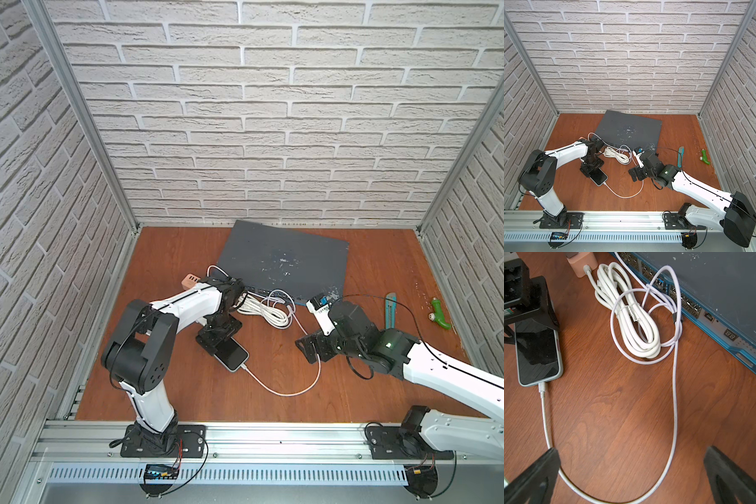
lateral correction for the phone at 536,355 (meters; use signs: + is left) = 0.171
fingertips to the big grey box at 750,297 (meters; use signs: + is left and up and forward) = [-0.143, 0.081, 0.147]
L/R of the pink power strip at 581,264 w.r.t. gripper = left
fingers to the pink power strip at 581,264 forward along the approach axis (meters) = 0.281
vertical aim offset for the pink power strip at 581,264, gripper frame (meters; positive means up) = 0.131
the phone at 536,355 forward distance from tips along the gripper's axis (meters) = 0.179
